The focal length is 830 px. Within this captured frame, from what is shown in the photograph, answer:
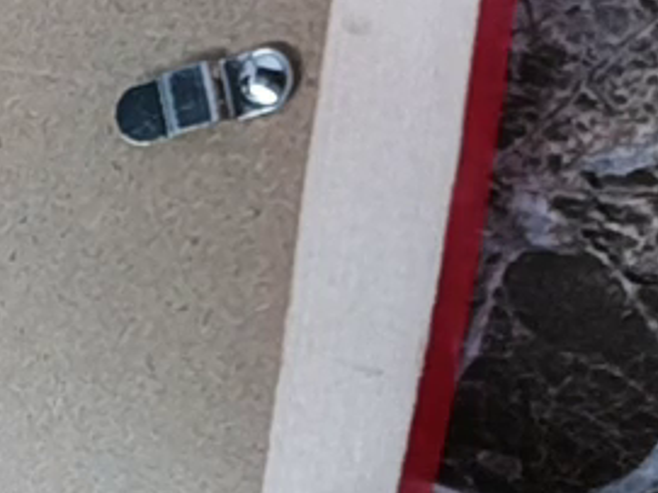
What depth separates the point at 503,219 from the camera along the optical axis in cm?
9.9

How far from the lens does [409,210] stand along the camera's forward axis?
83mm

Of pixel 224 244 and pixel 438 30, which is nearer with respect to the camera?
pixel 438 30

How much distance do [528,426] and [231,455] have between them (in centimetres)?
3.8

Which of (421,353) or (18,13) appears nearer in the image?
(421,353)

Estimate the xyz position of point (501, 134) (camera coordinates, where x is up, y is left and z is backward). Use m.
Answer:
(0.013, -0.021, -0.099)

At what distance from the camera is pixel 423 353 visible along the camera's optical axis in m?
0.08

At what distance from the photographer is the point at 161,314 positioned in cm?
11.0

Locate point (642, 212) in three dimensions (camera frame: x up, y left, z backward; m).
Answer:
(0.004, -0.037, -0.093)

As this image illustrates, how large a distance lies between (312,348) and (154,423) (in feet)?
0.12

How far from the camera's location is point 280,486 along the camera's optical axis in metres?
0.09

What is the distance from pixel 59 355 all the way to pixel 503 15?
0.08m

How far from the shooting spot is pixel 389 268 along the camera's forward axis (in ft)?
0.27

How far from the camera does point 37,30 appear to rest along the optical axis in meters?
0.11

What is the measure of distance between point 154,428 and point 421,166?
0.06 meters

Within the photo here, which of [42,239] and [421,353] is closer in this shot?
[421,353]

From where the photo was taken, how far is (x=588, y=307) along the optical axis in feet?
0.32

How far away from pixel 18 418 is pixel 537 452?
0.08m

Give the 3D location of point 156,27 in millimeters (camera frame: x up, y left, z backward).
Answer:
(29, 23, -107)

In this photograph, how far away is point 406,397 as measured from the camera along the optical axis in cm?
8.3
